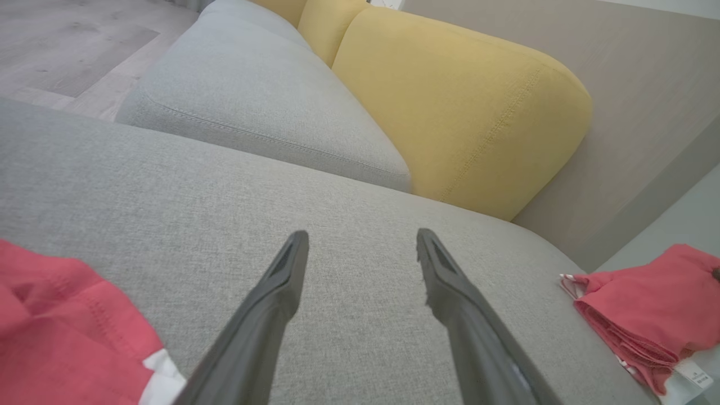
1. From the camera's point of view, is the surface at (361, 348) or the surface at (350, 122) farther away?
surface at (350, 122)
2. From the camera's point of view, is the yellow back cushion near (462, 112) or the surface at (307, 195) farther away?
yellow back cushion near (462, 112)
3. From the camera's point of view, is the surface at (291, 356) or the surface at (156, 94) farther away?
surface at (156, 94)
